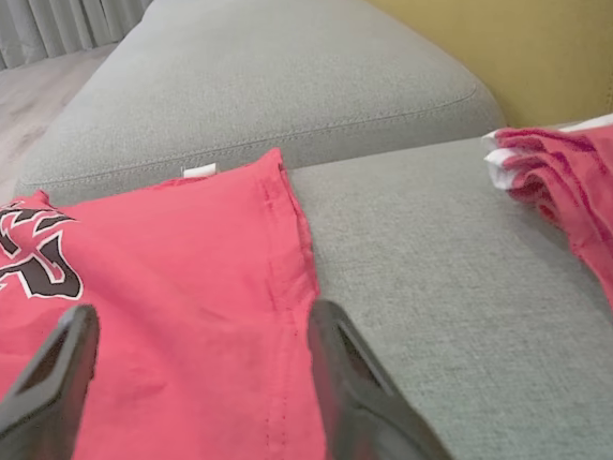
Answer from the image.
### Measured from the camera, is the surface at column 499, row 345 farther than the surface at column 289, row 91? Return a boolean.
false

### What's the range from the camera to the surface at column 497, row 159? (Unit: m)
Its depth is about 0.265 meters.

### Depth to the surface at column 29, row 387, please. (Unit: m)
Maybe 0.078 meters.

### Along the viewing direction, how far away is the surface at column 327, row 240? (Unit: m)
Around 0.272 meters.

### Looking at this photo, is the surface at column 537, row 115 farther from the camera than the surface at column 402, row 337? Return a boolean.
true

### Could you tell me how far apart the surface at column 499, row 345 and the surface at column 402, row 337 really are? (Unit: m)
I get 0.032 meters.

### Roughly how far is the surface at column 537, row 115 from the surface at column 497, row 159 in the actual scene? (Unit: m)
I get 0.377 meters.

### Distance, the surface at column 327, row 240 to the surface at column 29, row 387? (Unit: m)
Around 0.203 meters.

